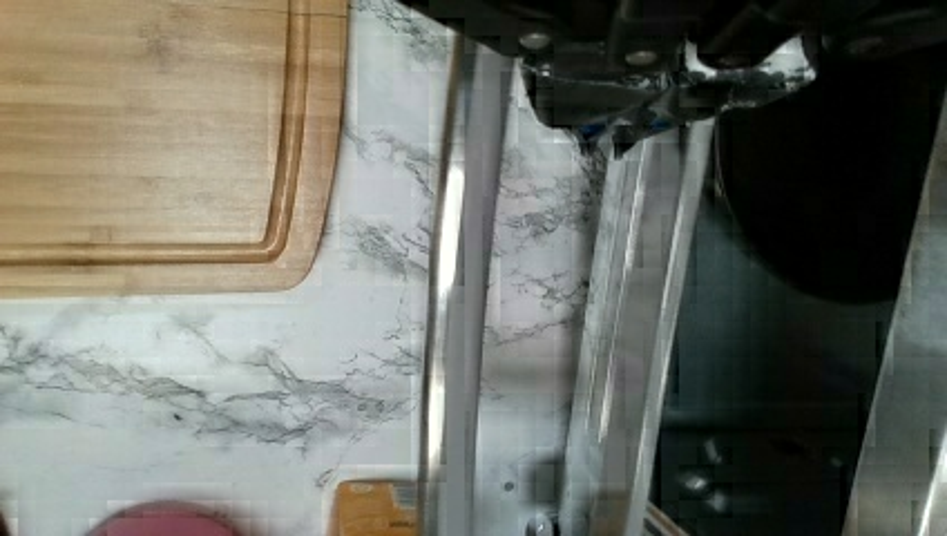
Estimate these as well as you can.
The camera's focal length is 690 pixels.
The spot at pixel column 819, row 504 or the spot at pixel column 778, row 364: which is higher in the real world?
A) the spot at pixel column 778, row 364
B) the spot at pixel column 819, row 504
B
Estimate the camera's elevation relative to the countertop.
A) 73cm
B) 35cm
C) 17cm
B
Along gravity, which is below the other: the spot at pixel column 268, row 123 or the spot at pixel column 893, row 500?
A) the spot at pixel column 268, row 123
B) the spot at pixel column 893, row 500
A
